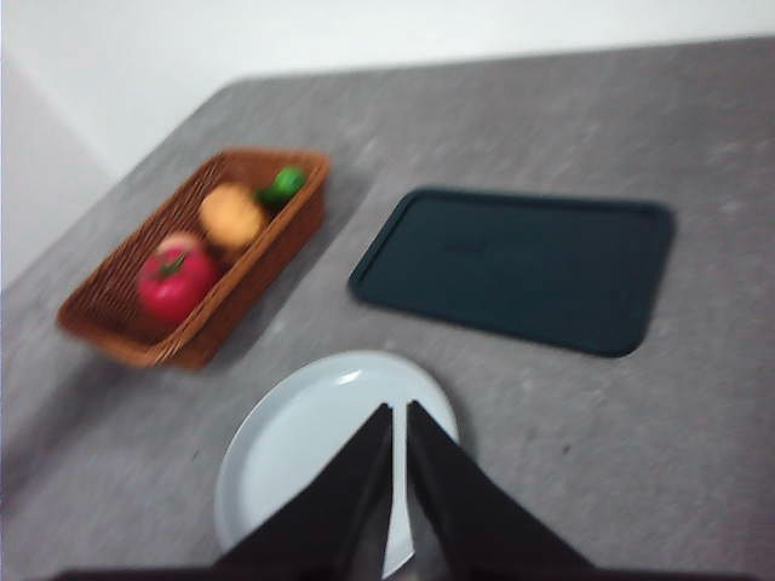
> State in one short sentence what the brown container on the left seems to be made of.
It seems to be made of woven wicker or a wicker-like material.
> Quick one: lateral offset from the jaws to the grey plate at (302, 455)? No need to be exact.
Left 0.07m.
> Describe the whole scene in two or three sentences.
A grey, mottled surface holds a round white plate, a dark rectangular tray and a brown basket with red, orange and green items that look like produce. The plate and the tray are empty, and the basket sits on the left. Dark gripper fingers reach in from the bottom edge, over part of the plate.
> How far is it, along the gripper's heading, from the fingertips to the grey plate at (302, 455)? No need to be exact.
0.24m.
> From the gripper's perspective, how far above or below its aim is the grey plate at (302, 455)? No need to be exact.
Down 0.20m.
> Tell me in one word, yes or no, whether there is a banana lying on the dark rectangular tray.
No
